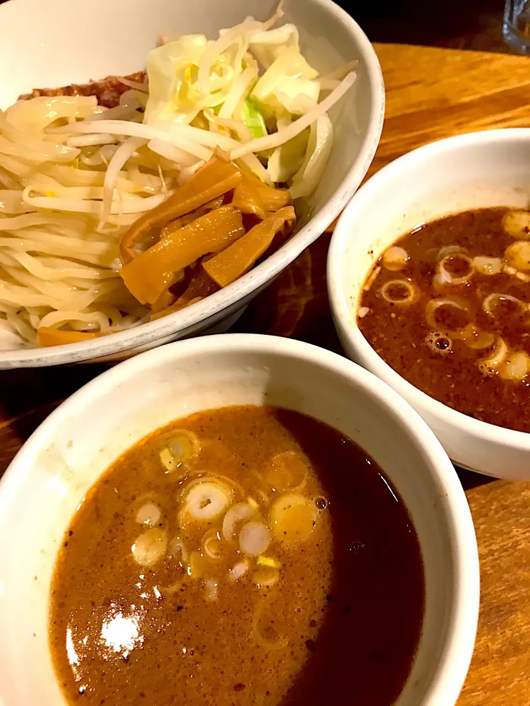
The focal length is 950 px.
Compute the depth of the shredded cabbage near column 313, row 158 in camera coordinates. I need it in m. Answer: 0.438 m.
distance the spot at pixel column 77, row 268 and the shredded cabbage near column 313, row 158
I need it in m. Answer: 0.121 m.
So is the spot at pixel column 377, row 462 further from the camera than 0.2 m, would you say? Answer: Yes.
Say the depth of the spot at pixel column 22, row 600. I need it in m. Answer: 0.350 m.
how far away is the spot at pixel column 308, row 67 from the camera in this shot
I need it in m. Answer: 0.468 m.
